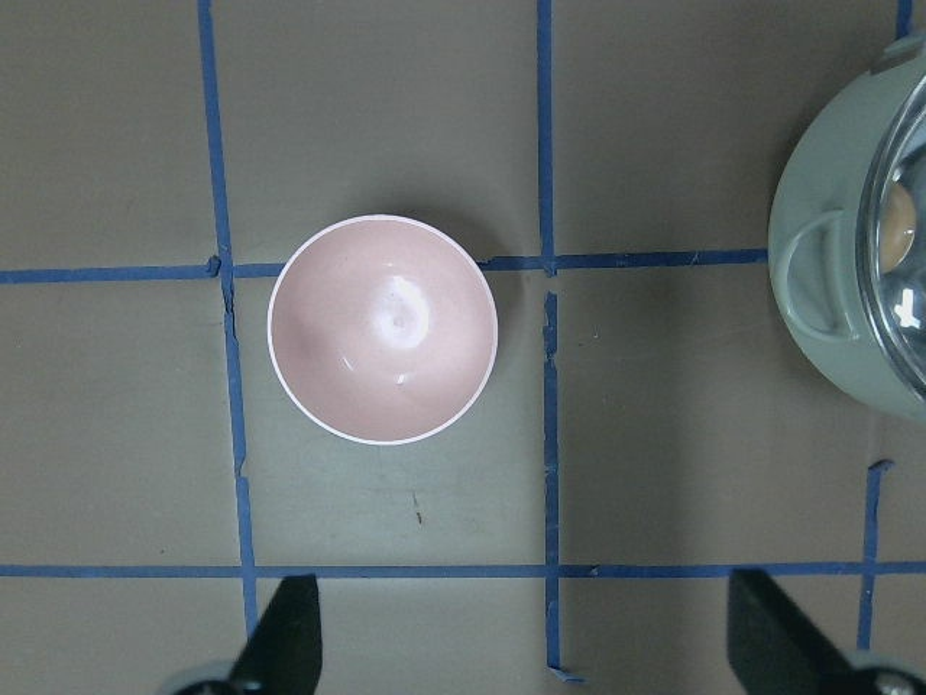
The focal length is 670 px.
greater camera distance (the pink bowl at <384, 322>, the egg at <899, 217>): the pink bowl
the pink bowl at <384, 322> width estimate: 146 millimetres
